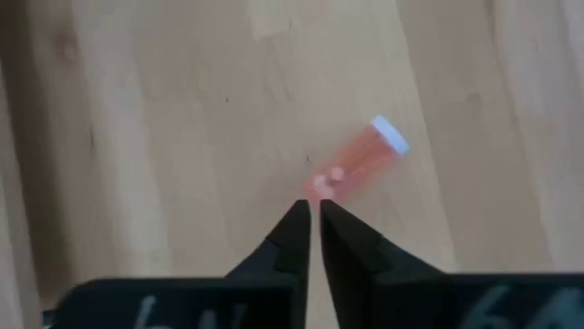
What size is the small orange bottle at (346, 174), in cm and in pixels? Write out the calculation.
Physical size ~ 6.6 cm
Edge pixels: (317, 201), (396, 130)
Size in the image = sqrt((396 - 317)**2 + (201 - 130)**2) = 106 px
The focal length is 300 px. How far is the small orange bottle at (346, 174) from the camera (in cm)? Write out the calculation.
Depth = focal length * physical size / size in the image = 300 * 6.6 / 106 = 18.7 cm
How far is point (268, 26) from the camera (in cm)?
20.1
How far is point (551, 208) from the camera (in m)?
0.161
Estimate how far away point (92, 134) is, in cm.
23.4
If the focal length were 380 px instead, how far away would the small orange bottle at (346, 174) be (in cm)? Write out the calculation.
Depth = focal length * physical size / size in the image = 380 * 6.6 / 106 = 23.7 cm
